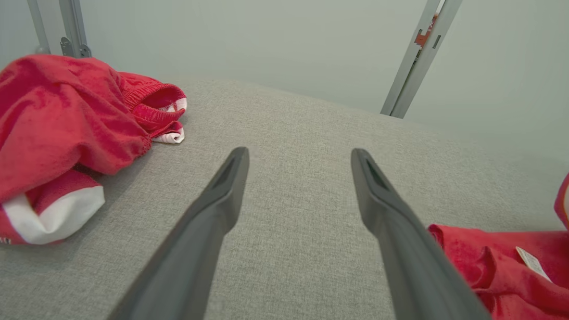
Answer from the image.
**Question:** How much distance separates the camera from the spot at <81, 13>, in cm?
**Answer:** 74.8 centimeters

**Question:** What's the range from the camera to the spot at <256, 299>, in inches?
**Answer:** 7.3 inches

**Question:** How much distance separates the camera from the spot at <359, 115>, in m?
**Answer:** 0.439 meters

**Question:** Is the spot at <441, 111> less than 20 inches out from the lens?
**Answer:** no

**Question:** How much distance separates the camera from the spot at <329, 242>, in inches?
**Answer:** 8.8 inches

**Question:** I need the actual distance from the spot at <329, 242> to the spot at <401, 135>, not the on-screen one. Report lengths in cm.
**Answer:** 25.6 centimeters

